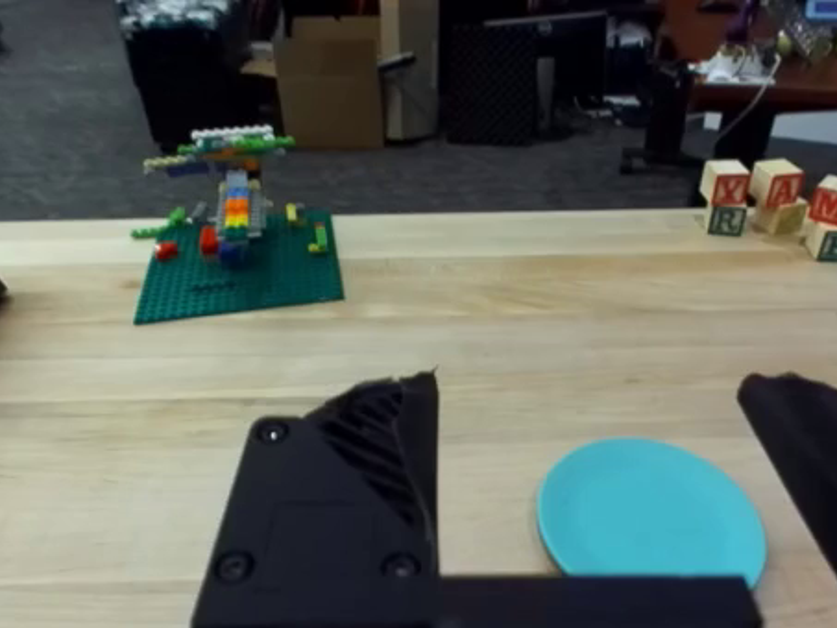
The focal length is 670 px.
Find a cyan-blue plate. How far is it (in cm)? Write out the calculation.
Location: (647, 514)
Opposite edges: (538, 501), (759, 517)
Apparent size = sqrt((759 - 538)^2 + (517 - 501)^2) = 222 px
Actual size ≈ 11.6 cm
Distance = focal length * actual size / apparent size = 670 * 11.6 / 222 = 35.0 cm
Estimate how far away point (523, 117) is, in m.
3.135
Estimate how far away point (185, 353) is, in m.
0.490
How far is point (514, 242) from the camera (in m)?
0.617
